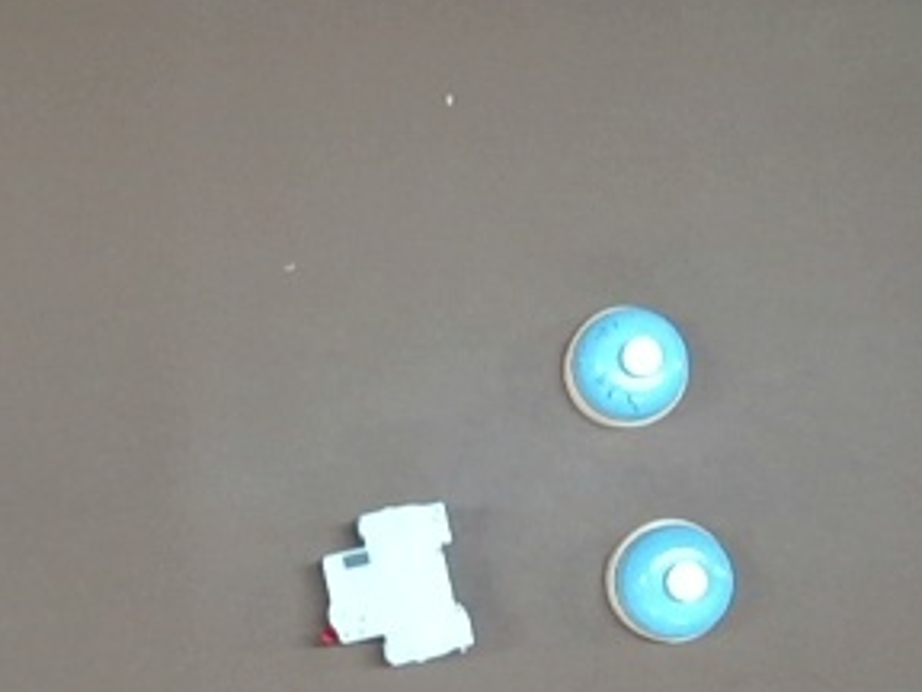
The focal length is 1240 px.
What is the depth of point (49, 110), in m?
0.676
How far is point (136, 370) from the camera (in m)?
0.664
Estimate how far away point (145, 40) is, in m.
0.679
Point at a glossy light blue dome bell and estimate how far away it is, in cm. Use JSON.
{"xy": [629, 357], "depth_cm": 63.0}
